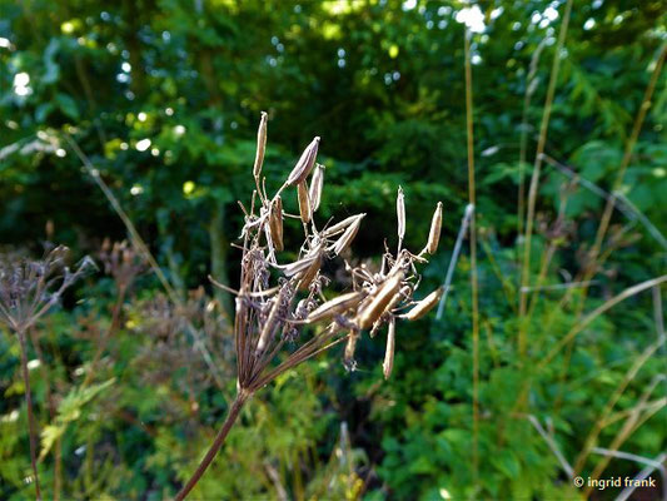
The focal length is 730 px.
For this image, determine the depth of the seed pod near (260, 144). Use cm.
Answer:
about 10.4 cm
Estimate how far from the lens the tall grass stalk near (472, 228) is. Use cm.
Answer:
about 24.8 cm
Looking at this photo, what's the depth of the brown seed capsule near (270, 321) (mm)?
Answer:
about 90 mm
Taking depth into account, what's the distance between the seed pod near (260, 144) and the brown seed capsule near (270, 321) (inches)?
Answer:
about 1.1 in
